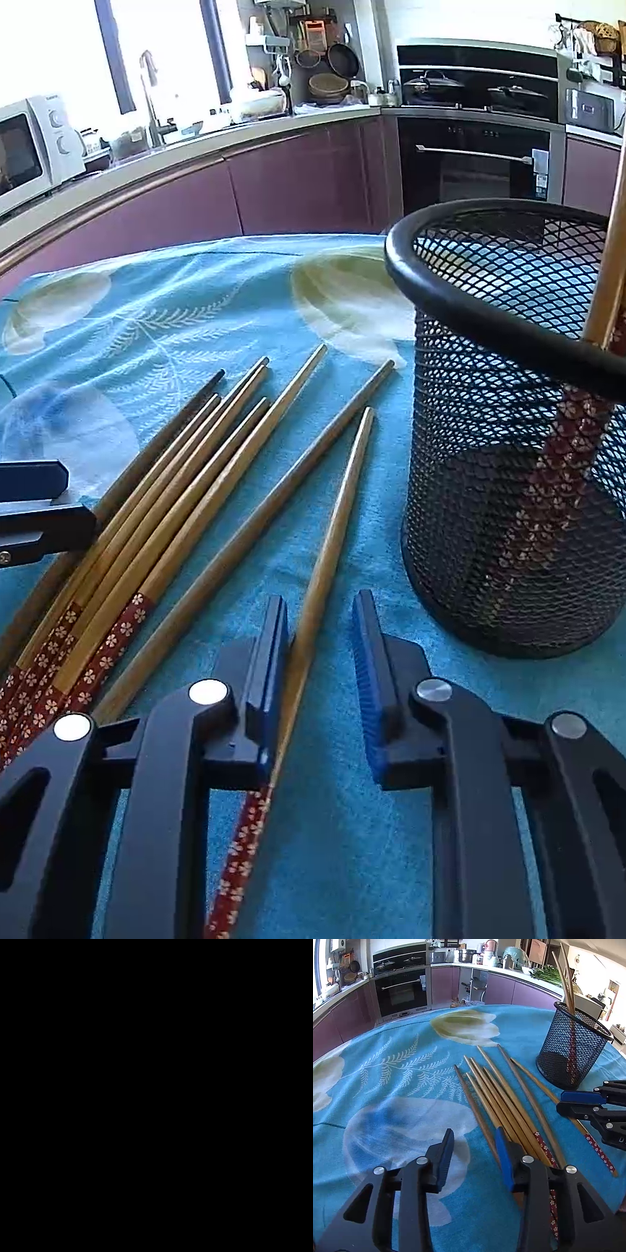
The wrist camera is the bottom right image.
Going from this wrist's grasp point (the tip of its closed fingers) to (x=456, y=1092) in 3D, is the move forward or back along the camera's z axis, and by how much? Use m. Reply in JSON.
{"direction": "forward", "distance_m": 0.030}

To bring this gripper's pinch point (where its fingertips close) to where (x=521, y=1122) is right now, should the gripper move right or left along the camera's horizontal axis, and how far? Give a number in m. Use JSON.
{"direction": "right", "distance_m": 0.047}

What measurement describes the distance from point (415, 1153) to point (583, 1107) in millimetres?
169

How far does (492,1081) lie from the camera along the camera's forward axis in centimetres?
17.2

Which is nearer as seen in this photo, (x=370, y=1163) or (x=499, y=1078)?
(x=370, y=1163)

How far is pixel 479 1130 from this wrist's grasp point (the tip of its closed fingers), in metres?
0.008

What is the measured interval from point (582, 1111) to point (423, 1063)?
195mm

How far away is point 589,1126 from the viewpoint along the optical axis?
13.8cm

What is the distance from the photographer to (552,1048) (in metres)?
0.162

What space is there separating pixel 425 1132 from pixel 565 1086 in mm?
180

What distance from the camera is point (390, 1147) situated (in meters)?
0.116

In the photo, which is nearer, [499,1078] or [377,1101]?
[377,1101]

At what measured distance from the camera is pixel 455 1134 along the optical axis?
131 millimetres

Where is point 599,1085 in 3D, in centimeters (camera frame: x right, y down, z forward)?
(22.8, -1.8, 18.6)

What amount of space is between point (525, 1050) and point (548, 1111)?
11.5 cm

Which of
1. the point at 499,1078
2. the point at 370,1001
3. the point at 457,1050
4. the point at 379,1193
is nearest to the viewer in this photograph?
the point at 379,1193

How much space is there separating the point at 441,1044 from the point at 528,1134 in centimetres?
17.3

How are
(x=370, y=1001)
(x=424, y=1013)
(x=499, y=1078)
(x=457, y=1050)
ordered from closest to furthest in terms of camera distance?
(x=499, y=1078)
(x=457, y=1050)
(x=424, y=1013)
(x=370, y=1001)

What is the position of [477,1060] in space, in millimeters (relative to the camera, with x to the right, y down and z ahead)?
(11, -47, 195)

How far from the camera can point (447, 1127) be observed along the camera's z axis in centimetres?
13.5

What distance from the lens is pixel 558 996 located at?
54.7cm

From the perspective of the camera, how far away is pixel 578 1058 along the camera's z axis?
139mm

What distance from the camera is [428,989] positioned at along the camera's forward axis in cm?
175.3

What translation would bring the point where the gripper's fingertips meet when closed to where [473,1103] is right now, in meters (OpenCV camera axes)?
(0.000, -0.026, 0.022)

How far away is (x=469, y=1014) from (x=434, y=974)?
83.44 inches

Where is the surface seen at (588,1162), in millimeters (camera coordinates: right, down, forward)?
(130, 74, 111)

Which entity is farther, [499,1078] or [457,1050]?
[457,1050]
